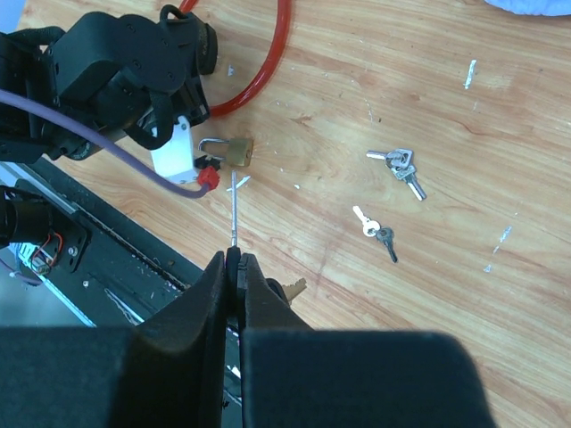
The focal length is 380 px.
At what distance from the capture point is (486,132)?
34.3cm

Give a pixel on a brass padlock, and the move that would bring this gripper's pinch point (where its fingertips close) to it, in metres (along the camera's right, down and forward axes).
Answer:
(232, 150), offset (-0.041, -0.090, 0.280)

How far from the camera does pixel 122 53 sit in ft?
0.759

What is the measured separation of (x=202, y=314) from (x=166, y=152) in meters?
0.330

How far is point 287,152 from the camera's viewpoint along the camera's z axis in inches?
16.34

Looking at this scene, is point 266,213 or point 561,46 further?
point 266,213

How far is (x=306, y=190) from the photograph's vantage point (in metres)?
0.404

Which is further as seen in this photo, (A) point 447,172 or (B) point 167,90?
(A) point 447,172

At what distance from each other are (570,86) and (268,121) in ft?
0.873

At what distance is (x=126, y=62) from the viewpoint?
0.763 feet

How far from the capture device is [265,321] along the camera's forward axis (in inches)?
3.24

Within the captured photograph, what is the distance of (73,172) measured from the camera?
55.3cm

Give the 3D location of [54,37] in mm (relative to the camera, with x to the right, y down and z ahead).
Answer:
(-171, -132, 268)

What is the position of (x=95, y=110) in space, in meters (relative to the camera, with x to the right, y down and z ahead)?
(-0.136, -0.075, 0.263)

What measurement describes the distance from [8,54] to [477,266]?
1.279 feet

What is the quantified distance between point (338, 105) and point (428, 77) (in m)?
0.086

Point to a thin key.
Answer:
(233, 209)

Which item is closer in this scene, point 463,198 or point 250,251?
point 463,198

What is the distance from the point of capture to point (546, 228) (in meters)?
0.323
